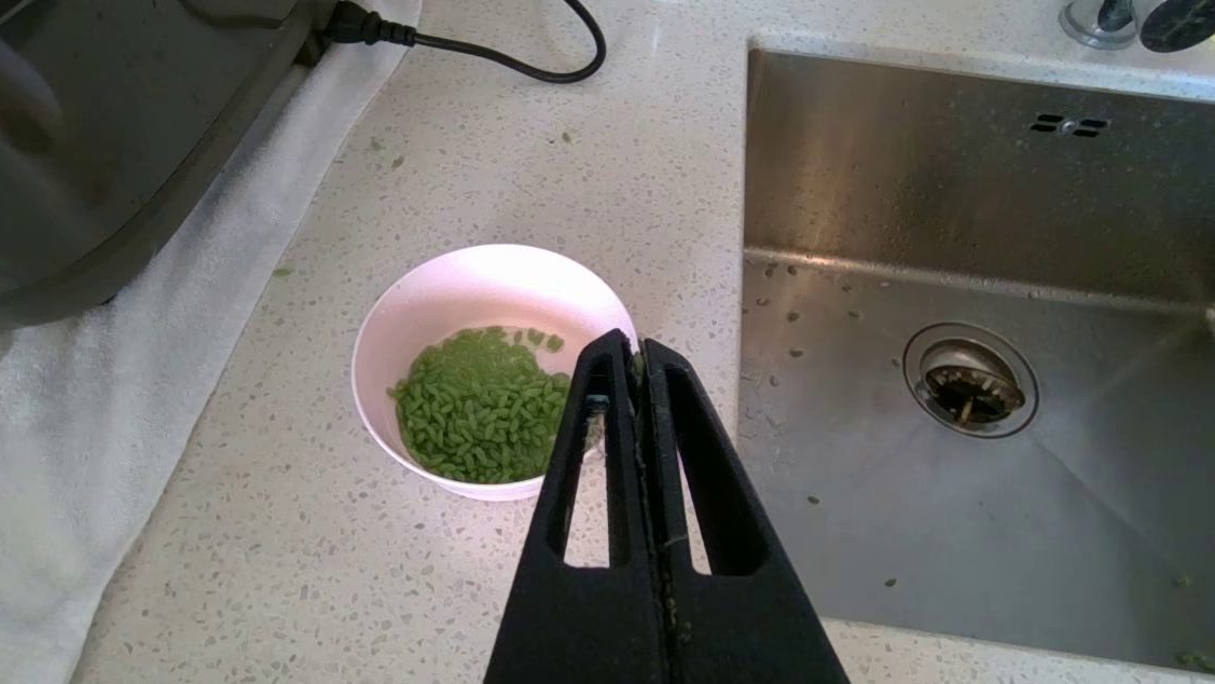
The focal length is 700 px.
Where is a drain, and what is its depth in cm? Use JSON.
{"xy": [969, 379], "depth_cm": 54.8}
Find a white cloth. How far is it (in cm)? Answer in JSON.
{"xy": [35, 419], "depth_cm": 31.1}
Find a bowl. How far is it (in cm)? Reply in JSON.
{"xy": [491, 284], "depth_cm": 30.8}
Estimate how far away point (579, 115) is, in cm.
40.5
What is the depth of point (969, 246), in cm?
57.1
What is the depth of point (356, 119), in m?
0.402
